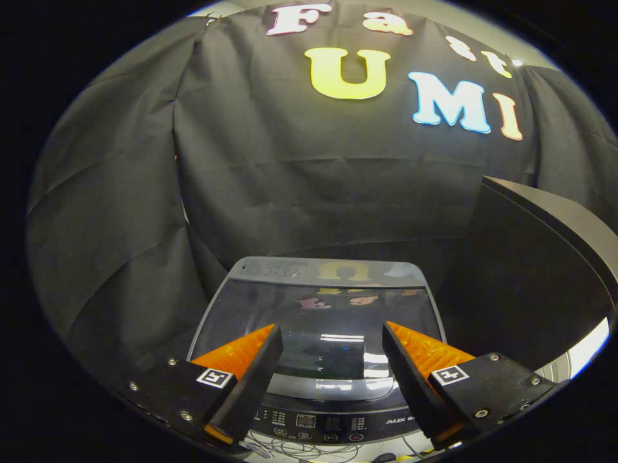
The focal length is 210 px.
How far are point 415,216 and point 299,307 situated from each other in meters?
0.648

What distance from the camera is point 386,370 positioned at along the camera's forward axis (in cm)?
20.4

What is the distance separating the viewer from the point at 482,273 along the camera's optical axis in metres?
0.239

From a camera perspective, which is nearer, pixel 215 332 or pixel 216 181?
pixel 215 332

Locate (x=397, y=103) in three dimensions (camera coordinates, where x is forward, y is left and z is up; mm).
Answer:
(591, -305, 552)

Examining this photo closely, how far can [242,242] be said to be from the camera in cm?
75.8

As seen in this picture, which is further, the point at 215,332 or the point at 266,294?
the point at 266,294

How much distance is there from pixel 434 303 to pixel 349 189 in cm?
55.1

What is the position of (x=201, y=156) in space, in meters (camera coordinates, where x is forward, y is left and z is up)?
(0.588, 0.361, 0.282)

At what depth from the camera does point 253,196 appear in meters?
0.711

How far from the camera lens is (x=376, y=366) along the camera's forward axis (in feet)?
0.701

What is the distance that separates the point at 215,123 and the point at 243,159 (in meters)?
0.186

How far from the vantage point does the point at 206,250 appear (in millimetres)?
729

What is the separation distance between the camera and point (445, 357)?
0.242ft

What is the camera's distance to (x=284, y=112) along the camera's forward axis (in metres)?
0.617

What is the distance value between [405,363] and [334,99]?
2.686 feet

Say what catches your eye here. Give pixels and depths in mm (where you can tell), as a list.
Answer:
- washing machine (320, 359): 234 mm
- control panel (329, 425)
- black cloth wall (317, 180): 725 mm
- tall dark slab (535, 282)

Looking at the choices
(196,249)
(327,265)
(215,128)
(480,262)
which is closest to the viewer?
(480,262)
